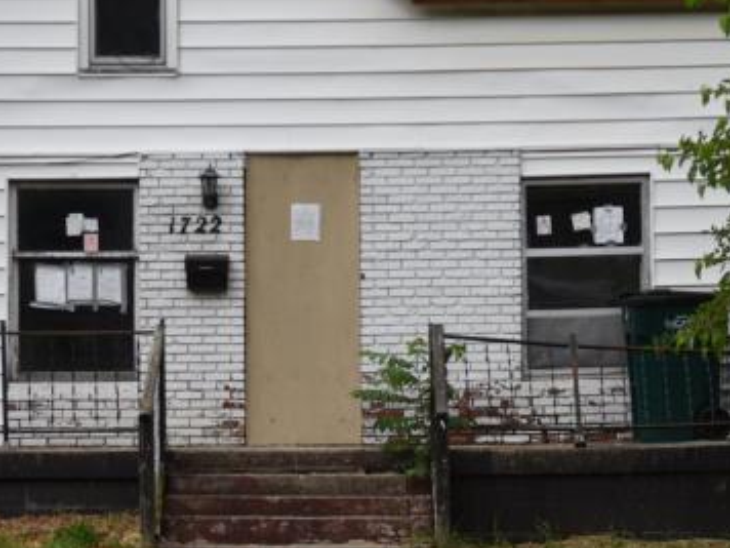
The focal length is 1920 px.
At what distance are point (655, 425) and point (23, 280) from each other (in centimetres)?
540

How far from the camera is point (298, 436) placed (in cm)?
1597

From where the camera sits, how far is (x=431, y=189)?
16.2 metres

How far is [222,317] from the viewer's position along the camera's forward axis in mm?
15949

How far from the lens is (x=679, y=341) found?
13.3 meters

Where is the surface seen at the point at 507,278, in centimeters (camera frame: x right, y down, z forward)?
(119, 4, 1610)

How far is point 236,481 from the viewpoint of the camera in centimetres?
1415

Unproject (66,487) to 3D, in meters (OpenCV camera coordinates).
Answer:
(-2.31, 1.65, 14.84)

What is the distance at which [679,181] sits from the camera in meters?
16.1

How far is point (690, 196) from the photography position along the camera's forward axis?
16.1 meters

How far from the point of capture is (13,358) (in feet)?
51.8

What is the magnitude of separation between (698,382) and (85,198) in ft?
17.6

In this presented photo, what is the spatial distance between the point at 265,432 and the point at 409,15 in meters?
3.72

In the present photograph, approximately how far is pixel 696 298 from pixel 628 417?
130cm

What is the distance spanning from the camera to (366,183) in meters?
16.2

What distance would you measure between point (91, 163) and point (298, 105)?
1805 mm

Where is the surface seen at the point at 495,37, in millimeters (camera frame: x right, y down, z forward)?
(1102, -1993, 16377)

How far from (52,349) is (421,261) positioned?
316 cm
